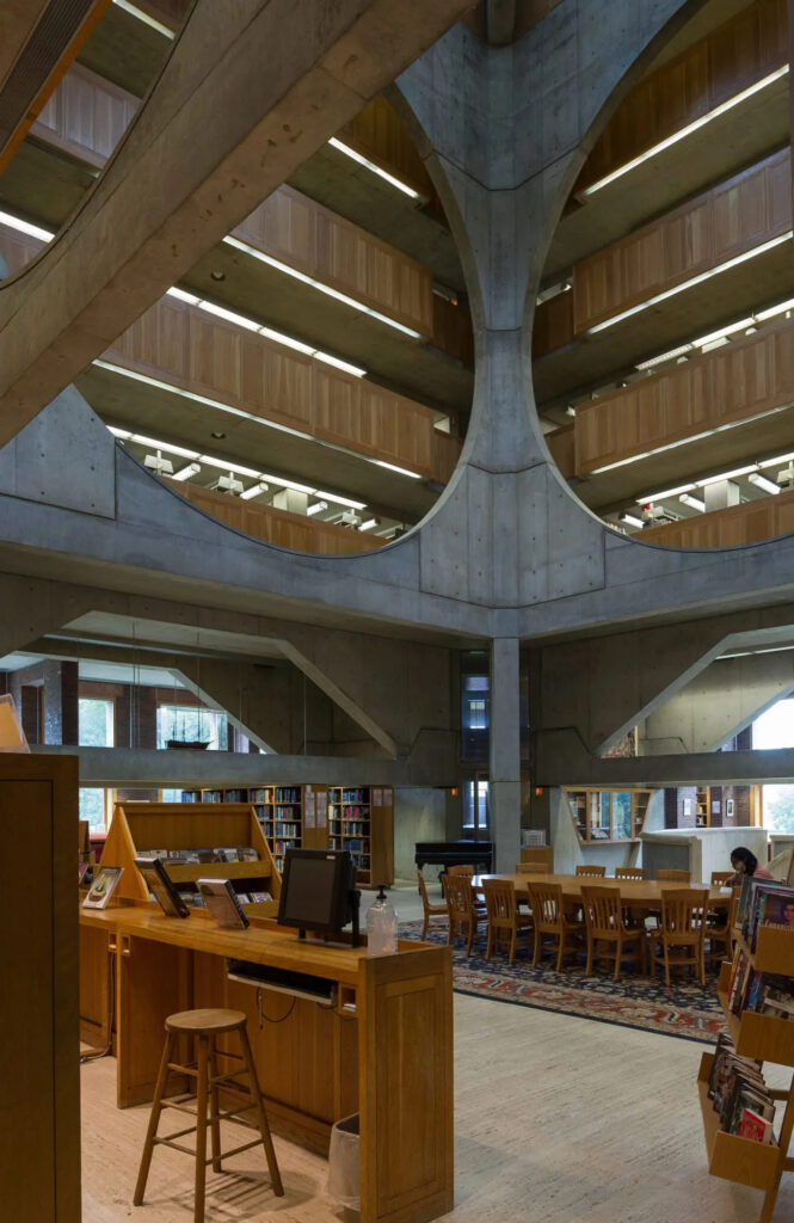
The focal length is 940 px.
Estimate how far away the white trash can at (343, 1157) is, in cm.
377.0
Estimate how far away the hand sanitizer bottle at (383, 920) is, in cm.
389.5
